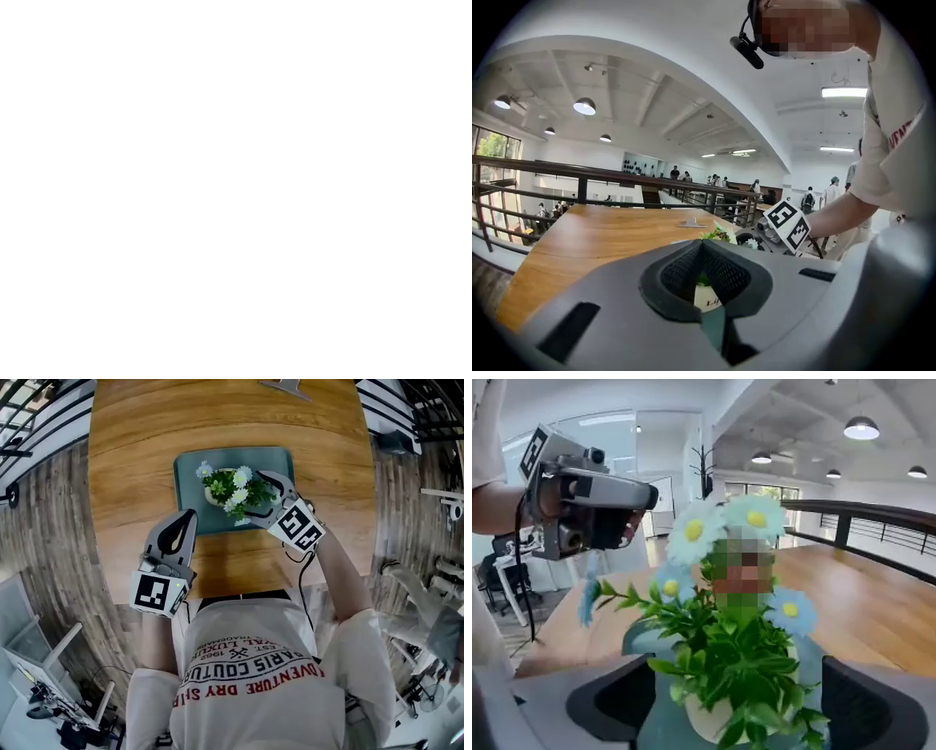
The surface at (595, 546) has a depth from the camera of 20 centimeters.
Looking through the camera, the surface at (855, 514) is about 59 centimeters away.
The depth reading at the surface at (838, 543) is 72 centimeters.
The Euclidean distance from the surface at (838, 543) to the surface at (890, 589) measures 52 centimeters.
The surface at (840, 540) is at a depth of 70 centimeters.
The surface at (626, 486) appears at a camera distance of 14 centimeters.
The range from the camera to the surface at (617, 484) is 14 centimeters.
